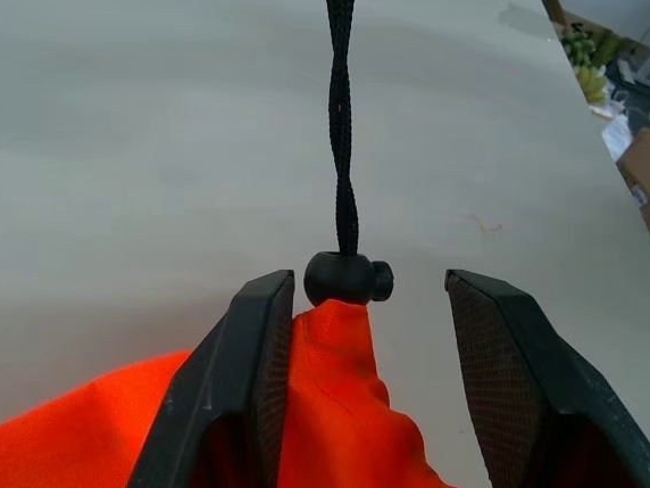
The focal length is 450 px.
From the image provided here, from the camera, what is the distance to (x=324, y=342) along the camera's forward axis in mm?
101

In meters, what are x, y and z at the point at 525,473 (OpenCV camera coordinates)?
(0.030, 0.034, 0.065)

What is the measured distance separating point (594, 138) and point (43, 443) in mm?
358

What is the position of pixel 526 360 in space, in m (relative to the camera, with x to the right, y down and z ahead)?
(0.030, 0.017, 0.066)

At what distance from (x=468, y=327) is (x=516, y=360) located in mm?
24

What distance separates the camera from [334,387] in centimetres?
9.7

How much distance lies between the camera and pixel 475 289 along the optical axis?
3.51 inches

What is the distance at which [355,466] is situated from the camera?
0.302ft

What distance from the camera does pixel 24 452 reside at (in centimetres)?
10.2

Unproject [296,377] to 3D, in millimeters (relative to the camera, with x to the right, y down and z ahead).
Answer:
(-6, 29, 97)

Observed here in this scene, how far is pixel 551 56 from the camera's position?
39.2 centimetres

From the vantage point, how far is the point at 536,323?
0.239 feet

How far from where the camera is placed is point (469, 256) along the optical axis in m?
0.20

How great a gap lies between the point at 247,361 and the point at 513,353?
1.61 inches

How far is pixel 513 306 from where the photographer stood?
77 millimetres

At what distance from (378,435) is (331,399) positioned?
13 mm
